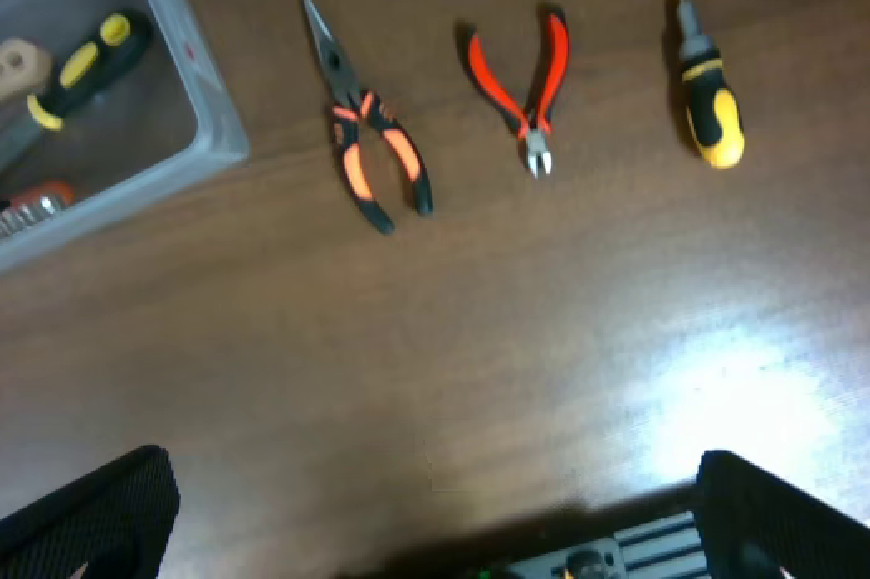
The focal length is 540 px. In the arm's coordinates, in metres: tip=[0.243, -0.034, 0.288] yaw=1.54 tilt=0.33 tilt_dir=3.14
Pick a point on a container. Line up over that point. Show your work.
Container: pixel (156, 136)
Going straight down, the gripper lands at: (439, 287)
Error right in the image ~ -0.203 m
Error up in the image ~ 0.108 m
Image right, in the arm's axes = (cos(yaw), sin(yaw)) = (cos(1.54), sin(1.54)) = (0.031, 1.000)
Image up, in the arm's axes = (-sin(yaw), cos(yaw)) = (-1.000, 0.031)
Move = error right * image right + error up * image up = -0.203 * (0.031, 1.000) + 0.108 * (-1.000, 0.031) = (-0.114, -0.200) m
New position = tip + move = (0.243, -0.034) + (-0.114, -0.200) = (0.129, -0.234) m
Distance to move = sqrt((-0.114)**2 + (-0.200)**2) = 0.230 m
Lined up already (within 0.02 m)? 0.230 >= 0.02, so no
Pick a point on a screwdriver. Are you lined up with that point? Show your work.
Screwdriver: pixel (713, 111)
Going straight down, the gripper lands at: (439, 287)
Error right in the image ~ 0.179 m
Error up in the image ~ 0.121 m
Image right, in the arm's axes = (cos(yaw), sin(yaw)) = (cos(1.54), sin(1.54)) = (0.031, 1.000)
Image up, in the arm's axes = (-sin(yaw), cos(yaw)) = (-1.000, 0.031)
Move = error right * image right + error up * image up = 0.179 * (0.031, 1.000) + 0.121 * (-1.000, 0.031) = (-0.115, 0.183) m
New position = tip + move = (0.243, -0.034) + (-0.115, 0.183) = (0.128, 0.149) m
Distance to move = sqrt((-0.115)**2 + 0.183**2) = 0.216 m
Lined up (within 0.02 m)? 0.216 >= 0.02, so no
